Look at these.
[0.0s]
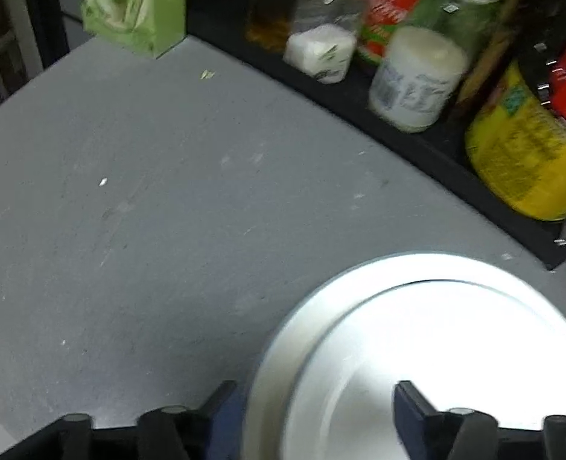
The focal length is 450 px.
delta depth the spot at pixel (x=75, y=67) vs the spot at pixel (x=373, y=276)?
Just about 10.8 cm.
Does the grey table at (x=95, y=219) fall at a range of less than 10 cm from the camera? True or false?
false
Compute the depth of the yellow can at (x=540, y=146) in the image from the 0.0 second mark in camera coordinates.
The camera is 23.1 cm from the yellow can at (x=540, y=146) in the image from the 0.0 second mark.
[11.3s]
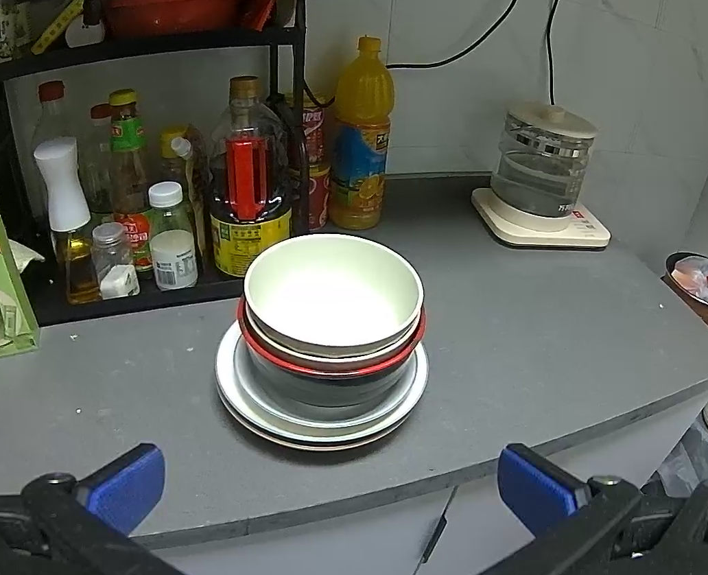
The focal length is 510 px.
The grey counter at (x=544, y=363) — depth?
It's roughly 56.0 cm from the lens.
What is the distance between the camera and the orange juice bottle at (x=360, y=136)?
Depth: 67.2 cm.
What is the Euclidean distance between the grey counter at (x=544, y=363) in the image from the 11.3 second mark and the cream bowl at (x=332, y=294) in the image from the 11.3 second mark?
That's roughly 27.0 cm.
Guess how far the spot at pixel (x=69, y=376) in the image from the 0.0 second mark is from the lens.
It's roughly 20.8 cm from the lens.
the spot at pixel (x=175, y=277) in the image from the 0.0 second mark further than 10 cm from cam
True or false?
true
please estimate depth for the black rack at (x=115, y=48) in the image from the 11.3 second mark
Its depth is about 43.5 cm.
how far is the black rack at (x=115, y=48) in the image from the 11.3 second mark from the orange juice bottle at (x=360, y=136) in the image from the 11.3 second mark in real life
Approximately 34.3 cm.
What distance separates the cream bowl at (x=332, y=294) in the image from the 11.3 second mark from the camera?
Close to 46.5 cm.
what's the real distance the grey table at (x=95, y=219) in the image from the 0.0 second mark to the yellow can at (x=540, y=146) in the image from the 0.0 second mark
About 26.6 cm.
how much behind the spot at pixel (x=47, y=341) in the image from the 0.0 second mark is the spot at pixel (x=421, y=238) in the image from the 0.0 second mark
6.4 cm farther.
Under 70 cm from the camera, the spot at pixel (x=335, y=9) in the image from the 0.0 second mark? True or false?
true
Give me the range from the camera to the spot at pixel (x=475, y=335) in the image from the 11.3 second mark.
I'd estimate 59.0 cm.
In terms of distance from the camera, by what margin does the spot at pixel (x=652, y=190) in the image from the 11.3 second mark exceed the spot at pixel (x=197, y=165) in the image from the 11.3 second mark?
47.8 cm more distance.
